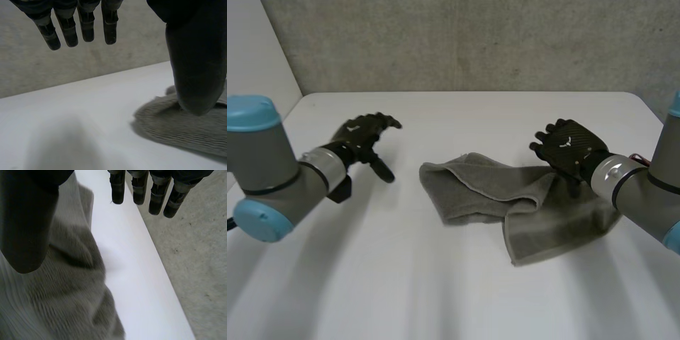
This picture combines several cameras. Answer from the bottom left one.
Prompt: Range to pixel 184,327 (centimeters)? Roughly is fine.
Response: That's 52 cm.

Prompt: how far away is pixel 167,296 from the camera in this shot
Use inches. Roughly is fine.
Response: 21 in from the camera.

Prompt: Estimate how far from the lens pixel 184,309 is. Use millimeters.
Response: I'd say 570 mm.

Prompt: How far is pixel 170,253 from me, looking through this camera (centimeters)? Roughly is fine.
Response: Its depth is about 60 cm.

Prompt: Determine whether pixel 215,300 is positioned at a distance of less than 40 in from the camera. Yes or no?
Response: Yes

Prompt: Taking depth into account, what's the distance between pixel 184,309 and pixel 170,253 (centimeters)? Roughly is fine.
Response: They're about 23 cm apart.

